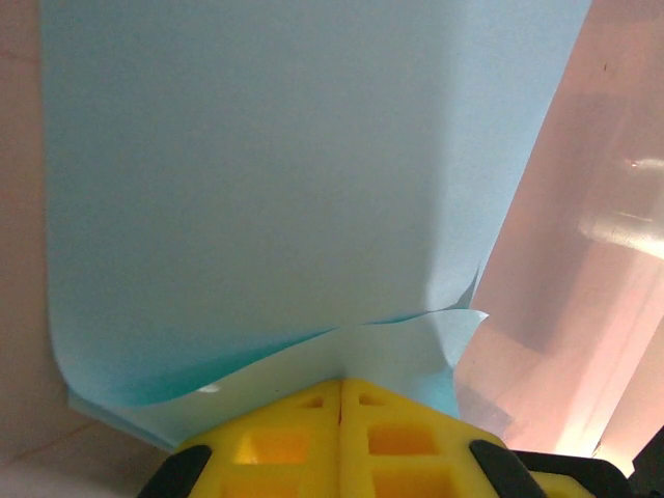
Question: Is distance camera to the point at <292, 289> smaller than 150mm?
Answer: Yes.

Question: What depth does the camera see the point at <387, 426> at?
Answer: ~70mm.

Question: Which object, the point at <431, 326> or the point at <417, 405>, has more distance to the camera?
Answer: The point at <431, 326>.

